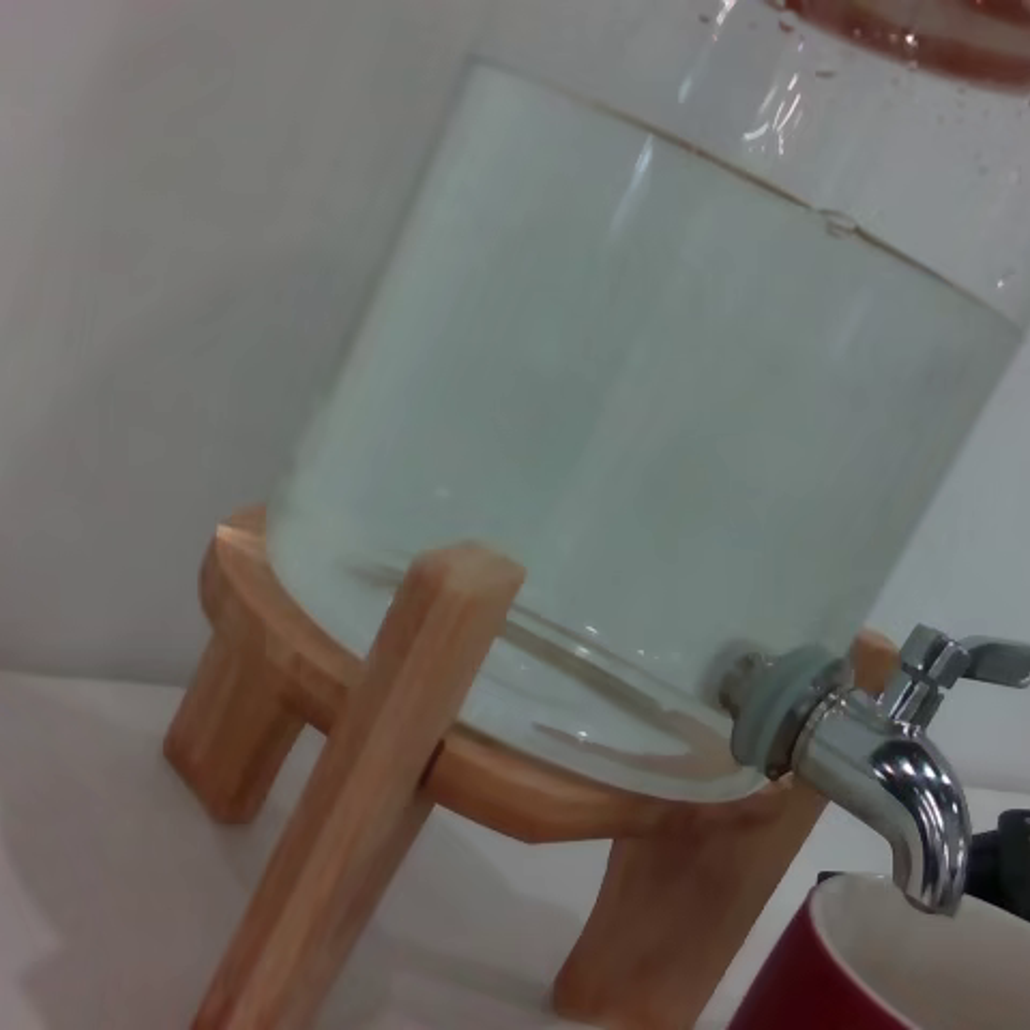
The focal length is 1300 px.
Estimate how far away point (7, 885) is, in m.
0.33
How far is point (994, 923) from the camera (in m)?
0.28
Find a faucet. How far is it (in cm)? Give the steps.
Location: (889, 756)
Edges: (720, 689), (951, 769)
Size in pixels = √((951 − 720)² + (769 − 689)²) = 244 px
Physical size ≈ 5.0 cm
Depth = focal length × physical size ÷ size in pixels = 1300 × 5.0 ÷ 244 = 26.6 cm
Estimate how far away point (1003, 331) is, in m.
0.28
